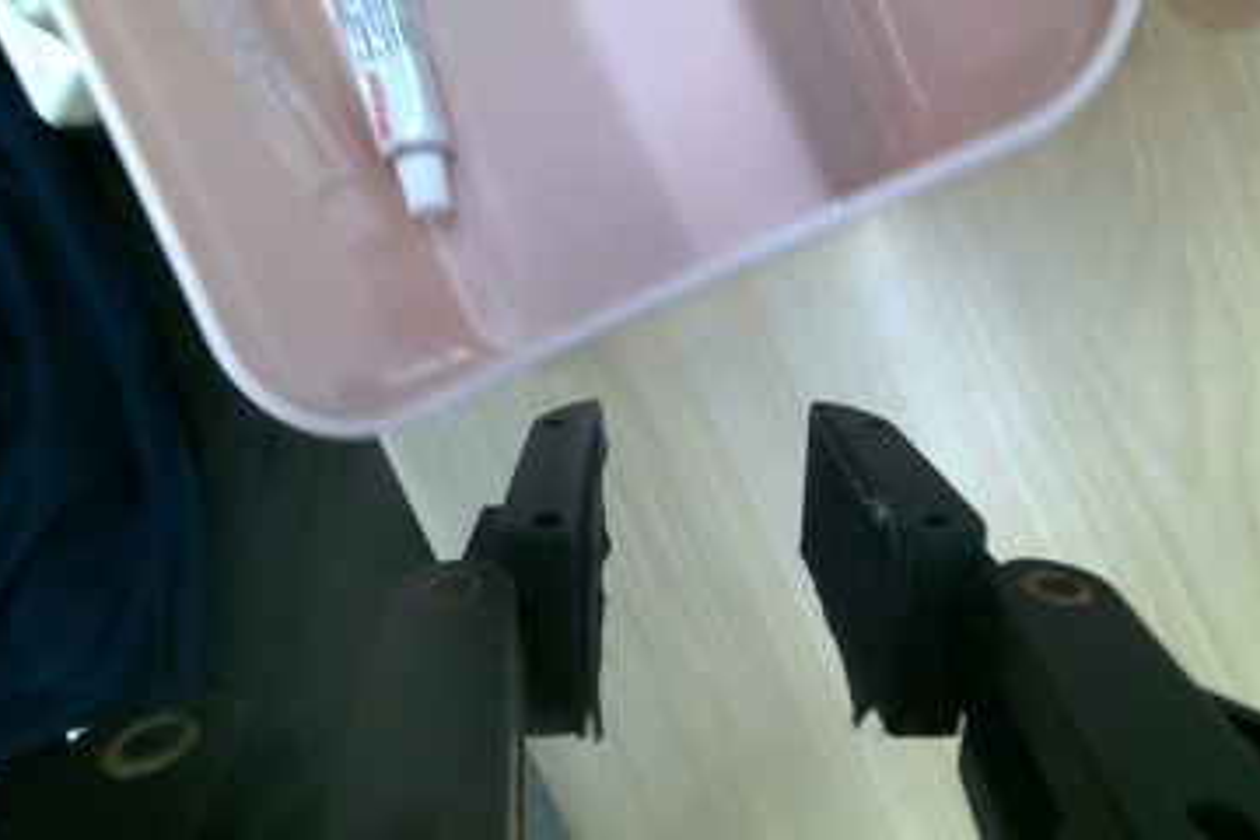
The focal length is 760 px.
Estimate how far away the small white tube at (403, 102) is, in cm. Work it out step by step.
Physical span ≈ 2.1 cm
Edge pixels: (369, 113), (436, 92)
Apparent span = sqrt((436 - 369)^2 + (113 - 92)^2) = 70 px
Distance = focal length * physical span / apparent span = 760 * 2.1 / 70 = 22.8 cm
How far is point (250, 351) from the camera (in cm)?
13.1
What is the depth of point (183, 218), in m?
0.13
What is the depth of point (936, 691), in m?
0.08
